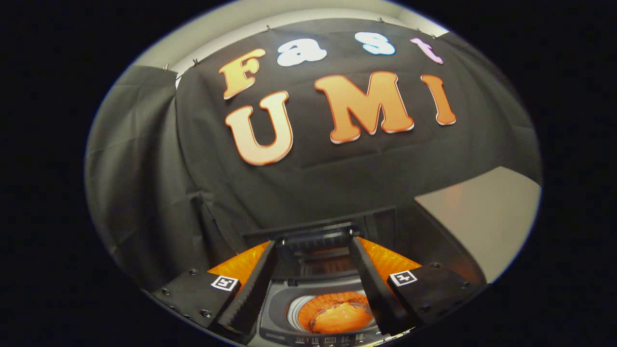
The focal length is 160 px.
[request] How far from the camera would you say the spot at pixel (x=226, y=100) is? [mm] A rough figure will do. Write numbers in words.
[reply] five hundred ninety-five millimetres
[request] i need the depth for the spot at pixel (x=184, y=146)
[mm] A rough figure will do. Write numbers in words.
[reply] five hundred ninety-six millimetres
[request] How far off is the spot at pixel (x=393, y=168) from whoever took this picture? [mm] A rough figure will do. Write numbers in words.
[reply] six hundred one millimetres
